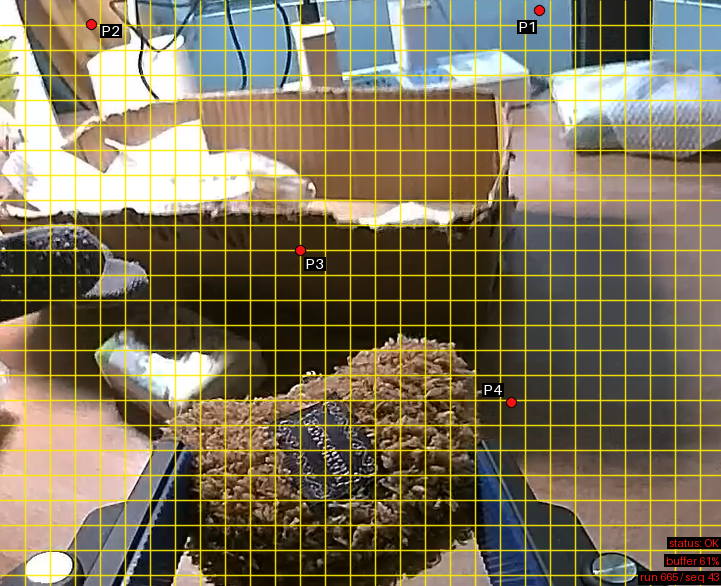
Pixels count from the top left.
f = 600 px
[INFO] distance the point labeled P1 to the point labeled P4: 181.1 centimeters
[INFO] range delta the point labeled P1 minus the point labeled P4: 146.4 centimeters
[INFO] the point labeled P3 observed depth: 24.1 centimeters
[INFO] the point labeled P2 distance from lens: 49.6 centimeters
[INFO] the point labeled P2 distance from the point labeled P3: 42.2 centimeters
